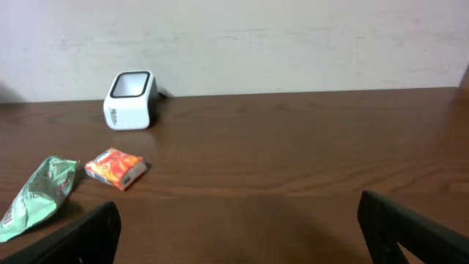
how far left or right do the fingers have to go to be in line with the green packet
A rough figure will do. Left: 23 centimeters
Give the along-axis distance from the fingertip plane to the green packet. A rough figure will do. Around 16 centimeters
